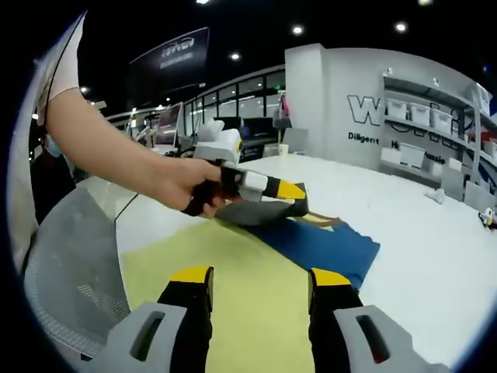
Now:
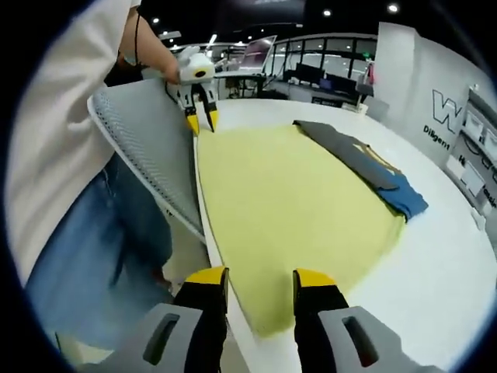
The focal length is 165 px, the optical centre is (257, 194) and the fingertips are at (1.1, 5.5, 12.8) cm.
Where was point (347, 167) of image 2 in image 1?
[285, 257]
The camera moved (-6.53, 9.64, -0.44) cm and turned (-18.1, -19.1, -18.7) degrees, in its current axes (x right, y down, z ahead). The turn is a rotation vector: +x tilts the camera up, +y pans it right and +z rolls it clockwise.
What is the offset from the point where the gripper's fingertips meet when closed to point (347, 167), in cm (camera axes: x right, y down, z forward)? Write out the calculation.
In image 1: (285, 257)
Lens distortion: too large to triangulate
Estimated depth ≈ 27.8 cm
Right of the camera ≈ 17.1 cm
Down from the camera ≈ -5.2 cm
From the fingertips = (right, down, depth) - fingertips = (17.1, -5.2, 27.8) - (1.1, 5.5, 12.8) = (16.0, -10.7, 15.0) cm
Between the fingers? no
